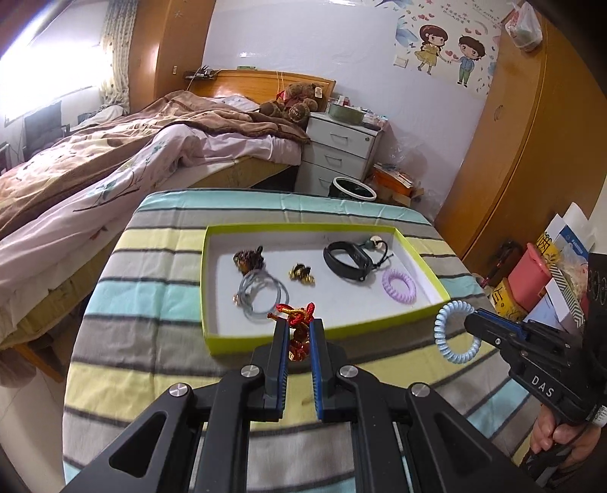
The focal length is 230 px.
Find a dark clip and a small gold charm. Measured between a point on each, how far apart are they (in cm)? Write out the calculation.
Dark clip: pixel (249, 259), depth: about 25.1 cm
Small gold charm: pixel (301, 273), depth: about 26.1 cm
Difference across the image: about 5.9 cm
Depth difference = 26.1 - 25.1 = 1.0 cm
Distance = sqrt(difference across the image^2 + depth difference^2) = sqrt(5.9^2 + 1.0^2) = 6.0 cm
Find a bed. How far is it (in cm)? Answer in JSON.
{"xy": [113, 162], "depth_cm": 55.2}
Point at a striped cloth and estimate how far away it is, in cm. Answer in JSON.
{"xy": [151, 360], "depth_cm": 15.8}
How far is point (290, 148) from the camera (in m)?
1.136
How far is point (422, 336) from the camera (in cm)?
24.2
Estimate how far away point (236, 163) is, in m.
0.855
